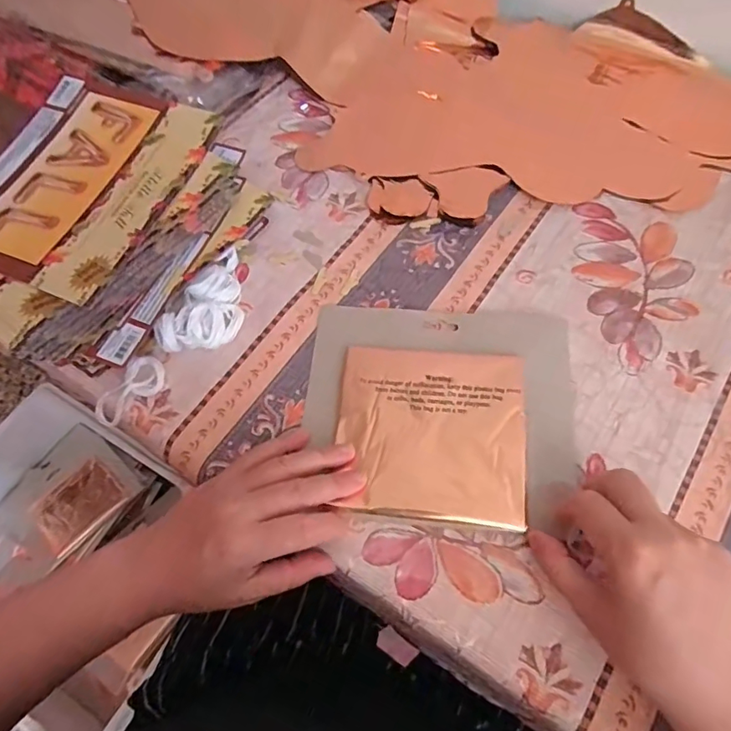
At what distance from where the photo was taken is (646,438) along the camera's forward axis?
350 mm

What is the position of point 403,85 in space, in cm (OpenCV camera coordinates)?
(4.0, -29.2, 51.5)

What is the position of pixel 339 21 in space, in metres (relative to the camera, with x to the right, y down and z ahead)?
(-0.028, -0.367, 0.526)

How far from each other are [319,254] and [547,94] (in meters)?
0.298

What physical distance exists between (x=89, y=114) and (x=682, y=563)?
1.742ft

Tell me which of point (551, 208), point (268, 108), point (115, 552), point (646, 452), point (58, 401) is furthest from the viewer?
point (58, 401)

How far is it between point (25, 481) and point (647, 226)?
3.297 feet

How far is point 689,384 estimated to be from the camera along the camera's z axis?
0.366 meters

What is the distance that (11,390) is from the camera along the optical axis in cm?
112.2

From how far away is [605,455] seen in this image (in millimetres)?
346

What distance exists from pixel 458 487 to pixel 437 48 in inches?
18.12

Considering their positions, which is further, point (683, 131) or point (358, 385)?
point (683, 131)

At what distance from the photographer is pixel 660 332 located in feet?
1.264

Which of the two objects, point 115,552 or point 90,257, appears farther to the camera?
point 90,257

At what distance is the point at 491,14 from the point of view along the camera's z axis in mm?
544

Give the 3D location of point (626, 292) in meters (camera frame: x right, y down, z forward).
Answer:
(0.214, -0.060, 0.405)

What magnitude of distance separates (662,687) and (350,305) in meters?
0.305

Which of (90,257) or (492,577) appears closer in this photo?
(492,577)

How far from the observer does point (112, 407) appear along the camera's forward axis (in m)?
0.368

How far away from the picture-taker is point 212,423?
0.362m

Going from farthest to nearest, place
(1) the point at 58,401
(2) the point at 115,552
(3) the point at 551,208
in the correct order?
(1) the point at 58,401, (3) the point at 551,208, (2) the point at 115,552

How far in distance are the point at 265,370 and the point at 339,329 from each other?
6.6 cm

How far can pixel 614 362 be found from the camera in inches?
14.80
